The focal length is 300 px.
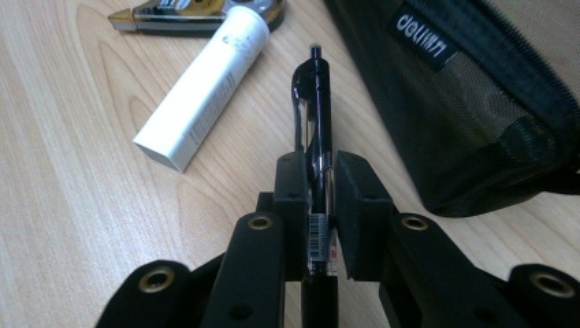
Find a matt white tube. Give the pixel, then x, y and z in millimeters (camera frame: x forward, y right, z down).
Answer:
[207, 85], at (139, -38, -37)

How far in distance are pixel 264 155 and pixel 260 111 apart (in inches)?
1.04

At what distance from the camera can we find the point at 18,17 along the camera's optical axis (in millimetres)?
186

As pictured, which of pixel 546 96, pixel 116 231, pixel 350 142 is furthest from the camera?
pixel 350 142

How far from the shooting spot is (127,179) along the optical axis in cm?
13.9

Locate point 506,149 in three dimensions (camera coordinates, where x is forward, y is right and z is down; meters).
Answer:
(0.089, 0.066, -0.004)

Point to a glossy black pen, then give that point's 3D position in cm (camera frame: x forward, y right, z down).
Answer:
(312, 103), at (11.2, 0.9, -2.3)

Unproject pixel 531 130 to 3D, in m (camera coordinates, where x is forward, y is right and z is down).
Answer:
(0.084, 0.069, -0.009)

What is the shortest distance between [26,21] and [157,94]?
4.26 inches

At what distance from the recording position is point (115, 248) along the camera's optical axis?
126 mm

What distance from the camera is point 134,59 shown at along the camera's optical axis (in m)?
0.172

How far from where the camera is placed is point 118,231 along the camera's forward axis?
0.422ft

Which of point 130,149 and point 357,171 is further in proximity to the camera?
point 130,149

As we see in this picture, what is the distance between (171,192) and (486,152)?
0.413 ft

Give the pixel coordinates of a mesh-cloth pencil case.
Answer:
(471, 89)

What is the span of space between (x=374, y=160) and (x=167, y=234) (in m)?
0.101

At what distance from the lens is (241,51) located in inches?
5.86

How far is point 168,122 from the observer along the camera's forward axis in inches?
5.12

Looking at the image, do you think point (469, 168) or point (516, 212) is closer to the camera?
point (469, 168)

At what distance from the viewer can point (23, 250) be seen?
125mm
